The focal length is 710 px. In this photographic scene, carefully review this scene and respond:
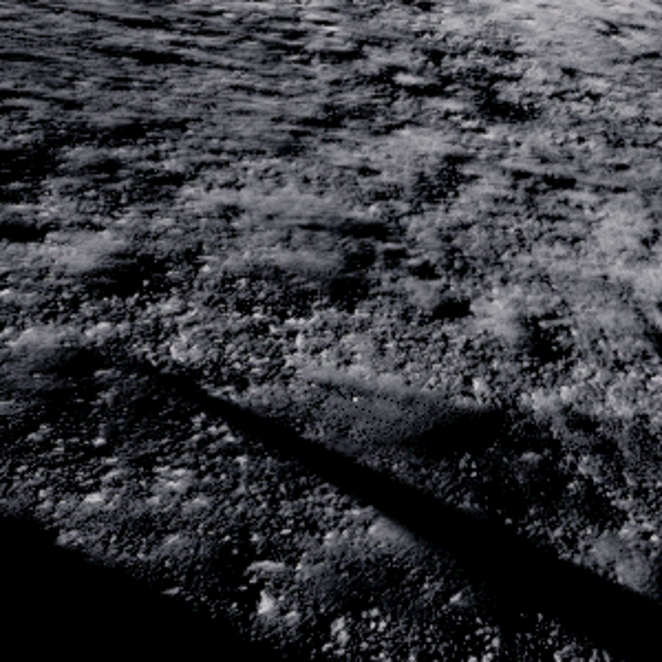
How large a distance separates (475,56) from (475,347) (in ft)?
53.5

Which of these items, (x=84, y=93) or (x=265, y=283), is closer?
(x=265, y=283)

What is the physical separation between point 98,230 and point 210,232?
1119mm

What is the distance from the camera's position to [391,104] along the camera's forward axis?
15269 mm

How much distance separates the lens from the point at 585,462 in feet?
17.5

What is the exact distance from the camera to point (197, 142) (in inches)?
394

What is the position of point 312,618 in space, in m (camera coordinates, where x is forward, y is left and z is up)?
(3.06, 0.08, -1.30)

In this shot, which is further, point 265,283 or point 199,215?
point 199,215

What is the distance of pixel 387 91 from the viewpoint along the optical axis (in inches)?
630

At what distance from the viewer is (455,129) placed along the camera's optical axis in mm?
15137

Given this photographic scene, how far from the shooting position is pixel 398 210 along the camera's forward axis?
9.95 metres

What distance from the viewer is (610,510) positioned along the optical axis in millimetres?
4649

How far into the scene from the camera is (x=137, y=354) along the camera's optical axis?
5.26 m

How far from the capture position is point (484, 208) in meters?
11.2

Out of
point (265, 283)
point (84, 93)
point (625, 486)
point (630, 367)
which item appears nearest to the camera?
point (625, 486)

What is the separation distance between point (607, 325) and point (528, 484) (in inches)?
173

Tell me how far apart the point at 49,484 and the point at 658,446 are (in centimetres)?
496

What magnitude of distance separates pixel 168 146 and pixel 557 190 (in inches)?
287

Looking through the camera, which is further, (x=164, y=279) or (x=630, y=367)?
(x=630, y=367)

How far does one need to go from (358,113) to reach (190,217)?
7028 millimetres

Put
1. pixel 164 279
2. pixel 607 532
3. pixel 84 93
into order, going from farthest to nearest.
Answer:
pixel 84 93, pixel 164 279, pixel 607 532

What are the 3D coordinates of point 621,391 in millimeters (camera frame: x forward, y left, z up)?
(6945, -2990, -629)

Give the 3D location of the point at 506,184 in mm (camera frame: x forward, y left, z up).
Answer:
(12746, -3161, 2546)
